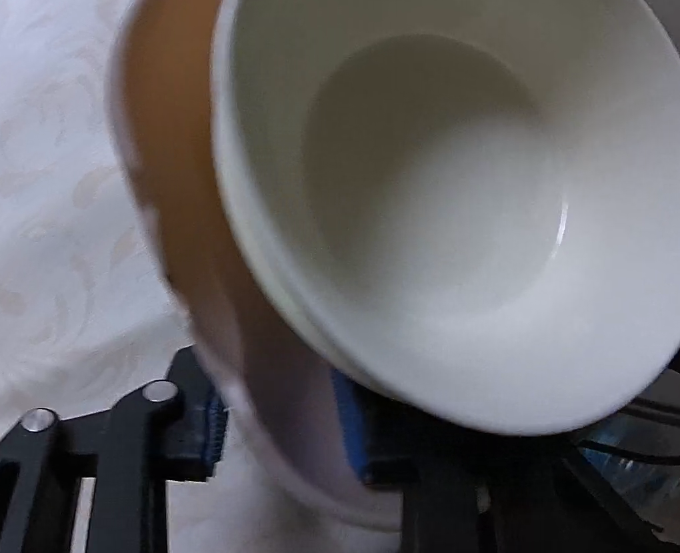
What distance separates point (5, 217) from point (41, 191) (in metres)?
0.018

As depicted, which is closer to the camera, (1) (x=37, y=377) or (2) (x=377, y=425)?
(2) (x=377, y=425)

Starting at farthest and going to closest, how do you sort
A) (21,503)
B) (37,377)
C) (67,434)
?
(37,377)
(67,434)
(21,503)

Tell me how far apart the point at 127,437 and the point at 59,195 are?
98 millimetres

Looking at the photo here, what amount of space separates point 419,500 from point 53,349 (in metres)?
0.111

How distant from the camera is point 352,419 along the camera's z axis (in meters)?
0.080

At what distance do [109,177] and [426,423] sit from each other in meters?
0.120

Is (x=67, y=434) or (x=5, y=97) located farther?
(x=5, y=97)

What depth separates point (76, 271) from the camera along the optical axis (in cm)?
11.5

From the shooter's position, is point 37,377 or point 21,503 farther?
point 37,377

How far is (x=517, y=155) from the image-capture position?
0.394ft

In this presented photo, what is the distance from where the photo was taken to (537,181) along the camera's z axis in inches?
4.79

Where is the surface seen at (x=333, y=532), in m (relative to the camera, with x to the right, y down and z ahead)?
(0.001, 0.089, 0.123)

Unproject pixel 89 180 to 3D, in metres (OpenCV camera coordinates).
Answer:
(-0.085, -0.031, 0.118)

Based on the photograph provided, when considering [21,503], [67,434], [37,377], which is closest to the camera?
[21,503]

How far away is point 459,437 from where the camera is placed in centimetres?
7.2

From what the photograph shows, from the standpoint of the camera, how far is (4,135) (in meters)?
0.111

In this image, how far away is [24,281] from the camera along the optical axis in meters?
0.110

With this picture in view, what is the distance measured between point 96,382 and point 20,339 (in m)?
0.035

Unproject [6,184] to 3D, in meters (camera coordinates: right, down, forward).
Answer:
(-0.122, -0.030, 0.112)

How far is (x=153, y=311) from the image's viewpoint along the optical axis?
11.9cm

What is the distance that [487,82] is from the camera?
0.117 m
